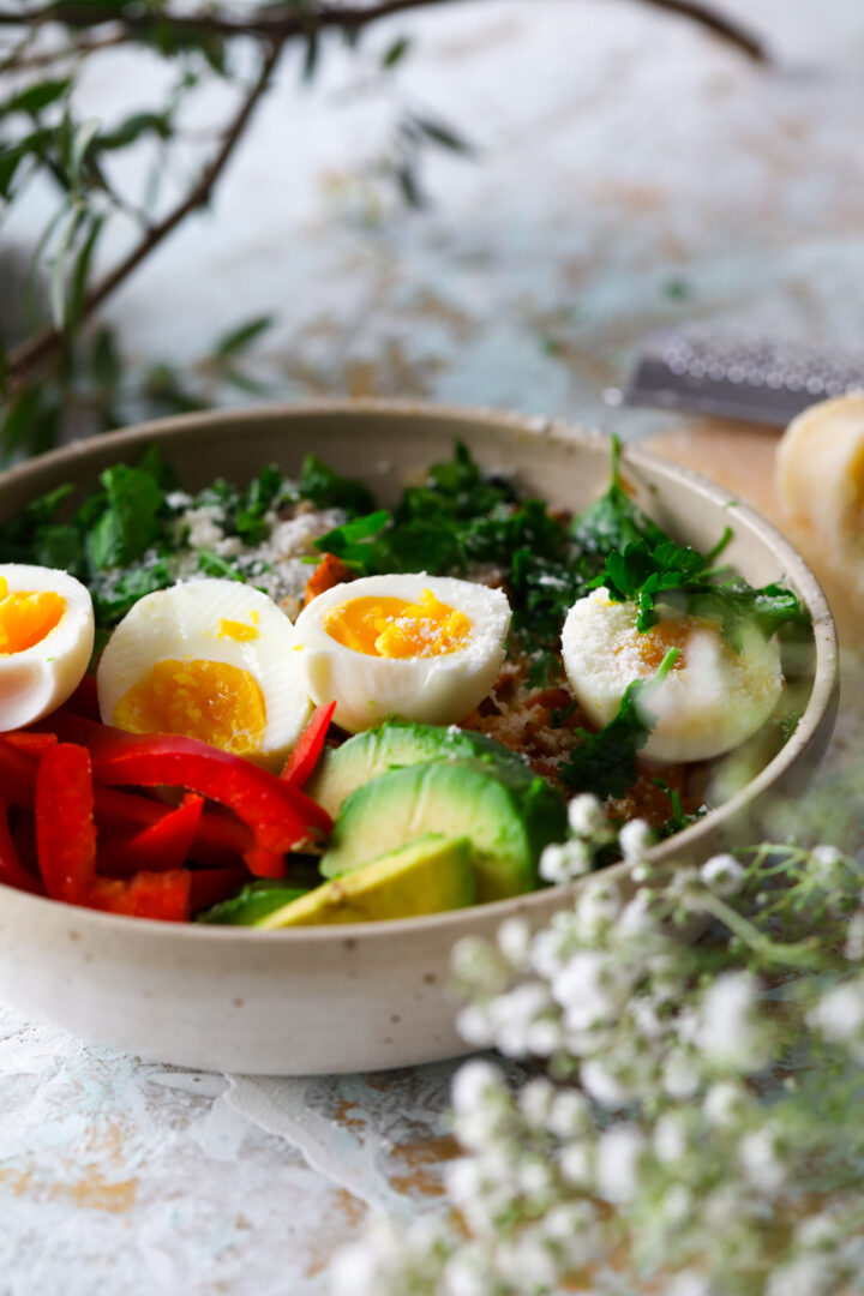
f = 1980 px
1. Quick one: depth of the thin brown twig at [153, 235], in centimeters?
Around 70.3 cm.
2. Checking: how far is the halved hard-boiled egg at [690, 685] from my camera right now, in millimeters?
468 mm from the camera.
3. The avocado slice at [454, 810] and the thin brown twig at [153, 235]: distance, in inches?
The distance is about 13.8 in.
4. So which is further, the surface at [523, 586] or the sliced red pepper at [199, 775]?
The more distant is the surface at [523, 586].
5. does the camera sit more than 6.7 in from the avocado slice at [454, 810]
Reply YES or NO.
YES.
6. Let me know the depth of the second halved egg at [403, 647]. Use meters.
It's 0.475 m away.
